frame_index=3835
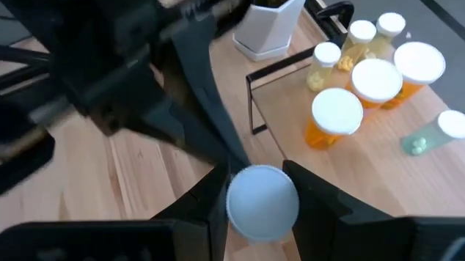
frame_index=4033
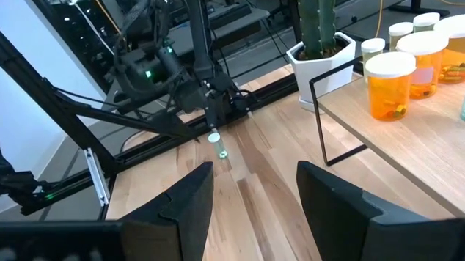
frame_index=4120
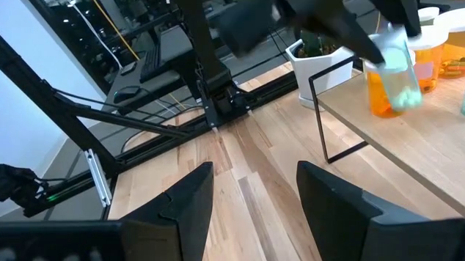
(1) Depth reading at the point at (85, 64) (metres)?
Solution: 3.249 m
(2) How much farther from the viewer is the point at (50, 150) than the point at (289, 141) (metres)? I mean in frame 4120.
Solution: 2.254 m
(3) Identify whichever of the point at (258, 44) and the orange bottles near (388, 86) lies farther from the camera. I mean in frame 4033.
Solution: the point at (258, 44)
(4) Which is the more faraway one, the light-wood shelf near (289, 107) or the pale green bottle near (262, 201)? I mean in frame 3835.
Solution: the light-wood shelf
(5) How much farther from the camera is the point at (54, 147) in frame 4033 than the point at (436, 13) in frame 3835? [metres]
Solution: 1.386 m
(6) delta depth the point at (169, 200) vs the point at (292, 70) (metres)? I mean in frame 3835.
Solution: 0.099 m
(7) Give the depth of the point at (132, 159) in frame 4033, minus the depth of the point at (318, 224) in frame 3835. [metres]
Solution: 0.601 m
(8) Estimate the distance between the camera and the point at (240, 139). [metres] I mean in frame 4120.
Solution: 0.588 m
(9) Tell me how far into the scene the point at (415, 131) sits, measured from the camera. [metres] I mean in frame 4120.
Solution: 0.240 m
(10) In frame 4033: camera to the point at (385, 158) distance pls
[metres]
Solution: 0.241 m
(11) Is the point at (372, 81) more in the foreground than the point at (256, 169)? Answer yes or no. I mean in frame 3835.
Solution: no
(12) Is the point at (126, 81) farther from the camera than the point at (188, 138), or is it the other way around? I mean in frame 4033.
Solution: the point at (188, 138)
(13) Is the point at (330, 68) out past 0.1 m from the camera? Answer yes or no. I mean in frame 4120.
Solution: yes
